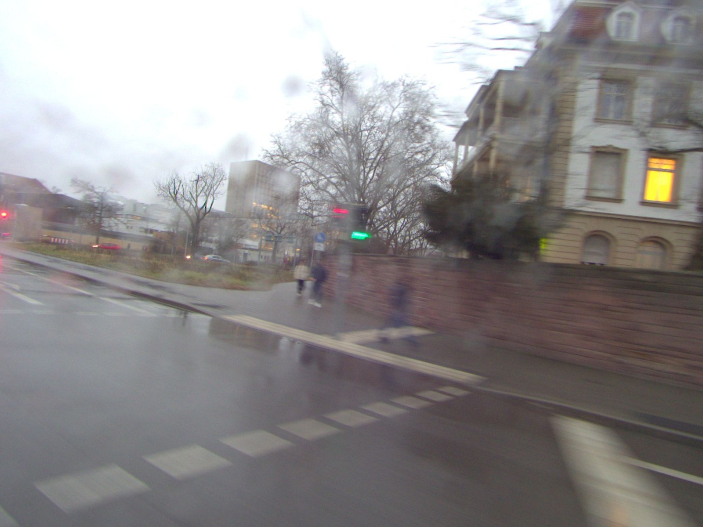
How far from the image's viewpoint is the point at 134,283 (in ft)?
54.9

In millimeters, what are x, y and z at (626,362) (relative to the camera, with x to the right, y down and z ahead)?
(6209, 2174, 10133)

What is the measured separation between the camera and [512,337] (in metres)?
12.1

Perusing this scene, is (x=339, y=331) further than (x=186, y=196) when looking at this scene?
No

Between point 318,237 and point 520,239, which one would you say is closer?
point 520,239

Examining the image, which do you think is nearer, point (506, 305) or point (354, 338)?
point (354, 338)

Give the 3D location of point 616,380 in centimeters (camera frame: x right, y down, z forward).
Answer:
(545, 233, 924)

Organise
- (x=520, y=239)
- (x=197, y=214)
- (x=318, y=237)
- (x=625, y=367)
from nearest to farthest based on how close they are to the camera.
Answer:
(x=625, y=367) < (x=520, y=239) < (x=318, y=237) < (x=197, y=214)

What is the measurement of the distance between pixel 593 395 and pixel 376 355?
3.97 m

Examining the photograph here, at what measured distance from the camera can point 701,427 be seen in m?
6.52

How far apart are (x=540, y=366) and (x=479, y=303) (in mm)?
3287

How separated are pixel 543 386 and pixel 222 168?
1738 inches

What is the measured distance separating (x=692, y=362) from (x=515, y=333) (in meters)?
3.71

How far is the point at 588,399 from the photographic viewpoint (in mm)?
7296

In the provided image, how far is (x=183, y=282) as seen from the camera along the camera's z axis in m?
19.2

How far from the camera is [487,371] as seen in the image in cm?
888

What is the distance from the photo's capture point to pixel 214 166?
4655 centimetres

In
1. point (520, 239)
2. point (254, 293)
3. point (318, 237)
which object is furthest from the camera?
point (318, 237)

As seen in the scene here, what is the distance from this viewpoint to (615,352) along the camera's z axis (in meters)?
10.3

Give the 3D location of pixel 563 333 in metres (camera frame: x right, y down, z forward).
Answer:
(5.28, 1.70, 11.16)

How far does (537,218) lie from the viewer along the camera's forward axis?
1267cm

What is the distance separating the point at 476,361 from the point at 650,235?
21.4 meters

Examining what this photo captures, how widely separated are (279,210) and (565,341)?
31120mm
